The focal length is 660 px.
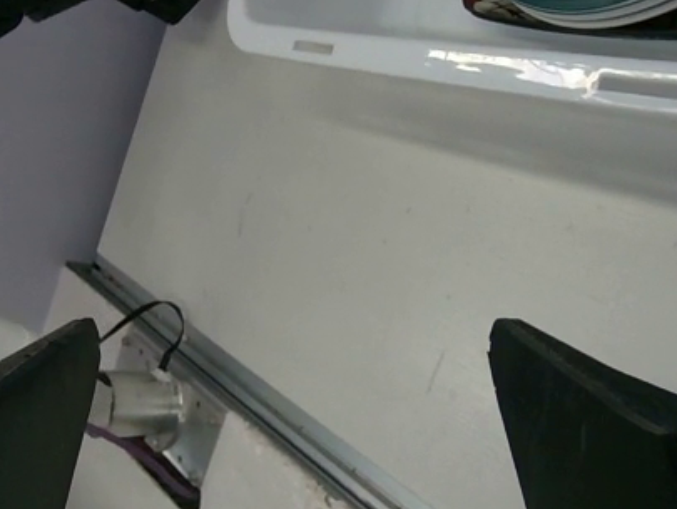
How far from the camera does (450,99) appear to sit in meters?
0.51

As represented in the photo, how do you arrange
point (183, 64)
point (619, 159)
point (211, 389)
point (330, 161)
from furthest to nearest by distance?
point (183, 64)
point (211, 389)
point (330, 161)
point (619, 159)

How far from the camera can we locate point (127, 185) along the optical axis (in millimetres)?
814

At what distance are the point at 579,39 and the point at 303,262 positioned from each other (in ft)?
0.94

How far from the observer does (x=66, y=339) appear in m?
0.13

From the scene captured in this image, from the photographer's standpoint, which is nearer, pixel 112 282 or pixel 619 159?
pixel 619 159

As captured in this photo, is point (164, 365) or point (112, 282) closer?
point (164, 365)

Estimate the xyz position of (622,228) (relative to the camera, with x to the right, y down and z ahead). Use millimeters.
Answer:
(175, -16, 416)

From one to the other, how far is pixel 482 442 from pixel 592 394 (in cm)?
37.8

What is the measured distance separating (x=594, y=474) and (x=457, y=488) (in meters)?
0.39

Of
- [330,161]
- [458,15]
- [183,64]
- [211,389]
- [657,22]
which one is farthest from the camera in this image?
[183,64]

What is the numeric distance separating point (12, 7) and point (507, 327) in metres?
0.54

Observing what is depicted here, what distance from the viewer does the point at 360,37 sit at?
0.39 metres

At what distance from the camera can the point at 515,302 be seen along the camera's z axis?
1.496 feet

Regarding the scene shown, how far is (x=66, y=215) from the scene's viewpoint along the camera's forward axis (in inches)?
33.58

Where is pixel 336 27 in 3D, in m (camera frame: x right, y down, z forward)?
(-0.002, -0.184, 0.529)

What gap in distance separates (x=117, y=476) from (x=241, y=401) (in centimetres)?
22.0

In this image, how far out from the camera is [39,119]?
2.579 feet

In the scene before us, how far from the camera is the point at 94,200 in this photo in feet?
2.86

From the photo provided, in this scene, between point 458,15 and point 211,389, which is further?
point 211,389

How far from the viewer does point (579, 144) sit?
0.44m

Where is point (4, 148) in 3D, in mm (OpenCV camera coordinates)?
(-407, -129, 770)

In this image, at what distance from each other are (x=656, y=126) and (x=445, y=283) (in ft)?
0.57
